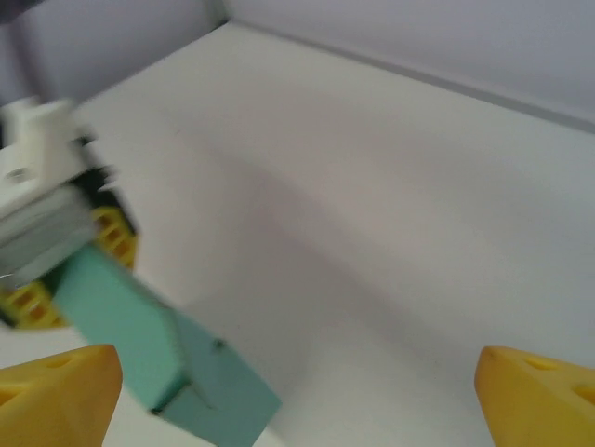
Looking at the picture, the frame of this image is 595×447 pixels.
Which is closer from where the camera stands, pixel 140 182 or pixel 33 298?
pixel 33 298

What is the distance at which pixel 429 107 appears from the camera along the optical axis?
46.7cm

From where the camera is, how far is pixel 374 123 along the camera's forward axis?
467mm

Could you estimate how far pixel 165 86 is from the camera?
2.120 feet

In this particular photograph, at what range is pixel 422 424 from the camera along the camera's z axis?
24.9 centimetres

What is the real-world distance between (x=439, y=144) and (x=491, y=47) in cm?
17.5

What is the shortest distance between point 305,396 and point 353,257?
0.427 ft

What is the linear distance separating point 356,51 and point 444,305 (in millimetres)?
474

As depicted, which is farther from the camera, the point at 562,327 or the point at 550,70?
the point at 550,70

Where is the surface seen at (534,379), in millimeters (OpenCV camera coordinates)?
(48, 32, 73)

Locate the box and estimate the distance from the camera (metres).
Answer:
(130, 335), 0.157 metres

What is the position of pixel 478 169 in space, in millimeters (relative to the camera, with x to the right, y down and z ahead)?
(191, -57, 386)

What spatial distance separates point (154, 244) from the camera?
0.405 m

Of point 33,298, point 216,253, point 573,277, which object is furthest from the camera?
point 216,253

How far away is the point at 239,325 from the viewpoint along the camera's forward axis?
322mm

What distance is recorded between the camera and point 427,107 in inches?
18.40

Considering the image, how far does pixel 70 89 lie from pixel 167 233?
0.457m

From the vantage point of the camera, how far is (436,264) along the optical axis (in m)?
0.325
